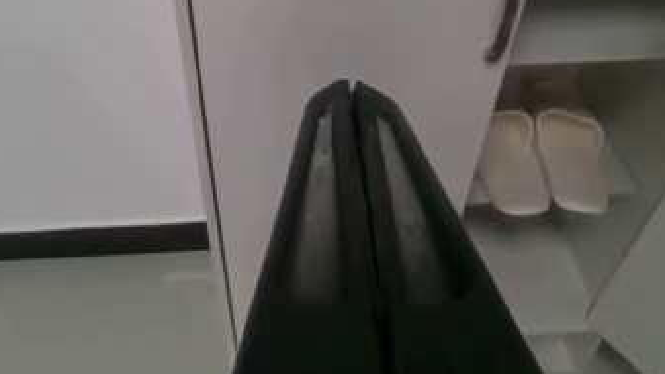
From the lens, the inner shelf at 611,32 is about 0.726 metres away.
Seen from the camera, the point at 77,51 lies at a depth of 0.880 metres.
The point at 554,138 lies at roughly 0.919 metres from the camera.
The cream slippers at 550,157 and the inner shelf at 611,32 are 0.224 metres apart.
